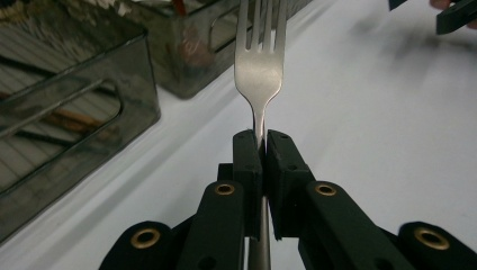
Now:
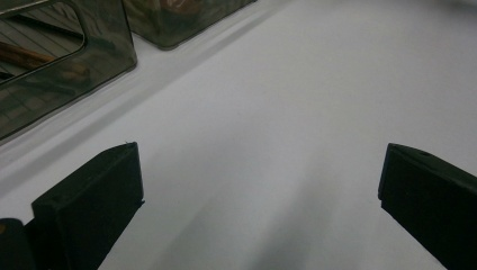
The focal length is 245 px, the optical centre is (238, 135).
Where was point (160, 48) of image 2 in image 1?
[180, 98]
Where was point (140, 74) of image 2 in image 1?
[164, 126]
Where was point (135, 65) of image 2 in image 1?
[159, 118]
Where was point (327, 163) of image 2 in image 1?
hidden
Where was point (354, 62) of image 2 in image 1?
[361, 100]
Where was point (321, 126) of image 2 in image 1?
[336, 170]
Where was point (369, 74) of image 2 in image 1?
[376, 112]
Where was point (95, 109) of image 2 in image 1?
[128, 165]
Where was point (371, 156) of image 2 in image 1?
[385, 199]
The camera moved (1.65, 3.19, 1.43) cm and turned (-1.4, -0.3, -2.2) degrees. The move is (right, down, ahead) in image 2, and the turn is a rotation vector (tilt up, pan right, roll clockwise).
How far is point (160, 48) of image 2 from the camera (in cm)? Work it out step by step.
Same point in image 1: (180, 98)
Lens distortion: small
Without the rotation = (180, 98) rotated by (1.4, 0.3, 2.2) degrees = (183, 90)
Disparity in y = 90 - 48 = 42 px
Pixels from centre = 90 - 135 = -45 px
Depth = (focal length × move down - pixels from centre × move ahead) / disparity = (245 × 3.19 - (-45) × 1.43) / 42 = (781.55 - (-64.35)) / 42 = 845.9 / 42 = 20.1 cm
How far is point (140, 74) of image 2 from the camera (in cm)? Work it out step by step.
Same point in image 1: (164, 126)
Lens distortion: small
Without the rotation = (164, 126) rotated by (1.4, 0.3, 2.2) degrees = (166, 117)
Disparity in y = 117 - 74 = 43 px
Pixels from centre = 117 - 135 = -18 px
Depth = (focal length × move down - pixels from centre × move ahead) / disparity = (245 × 3.19 - (-18) × 1.43) / 43 = (781.55 - (-25.74)) / 43 = 807.29 / 43 = 18.8 cm
